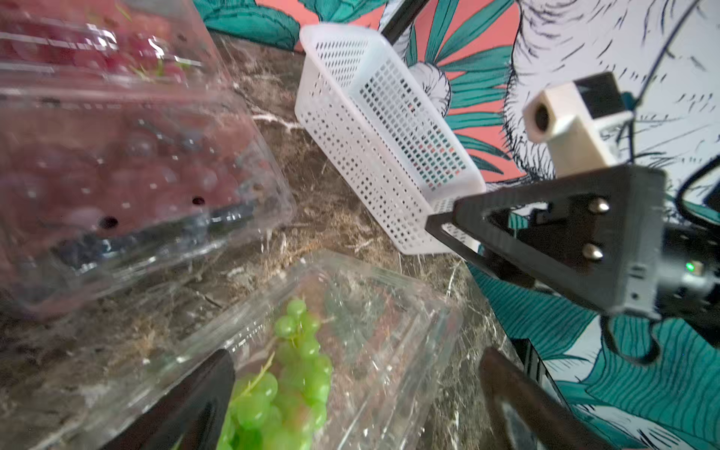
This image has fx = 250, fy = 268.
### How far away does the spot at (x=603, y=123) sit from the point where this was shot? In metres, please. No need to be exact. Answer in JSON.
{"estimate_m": 0.16}

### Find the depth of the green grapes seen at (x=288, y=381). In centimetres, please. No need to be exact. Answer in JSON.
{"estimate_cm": 20}

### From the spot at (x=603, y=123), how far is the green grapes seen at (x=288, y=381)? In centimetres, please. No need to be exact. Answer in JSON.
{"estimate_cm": 28}

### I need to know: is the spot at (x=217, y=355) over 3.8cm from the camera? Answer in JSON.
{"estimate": true}

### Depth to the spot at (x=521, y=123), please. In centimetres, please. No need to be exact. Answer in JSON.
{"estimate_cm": 49}

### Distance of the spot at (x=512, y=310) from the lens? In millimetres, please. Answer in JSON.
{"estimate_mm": 580}

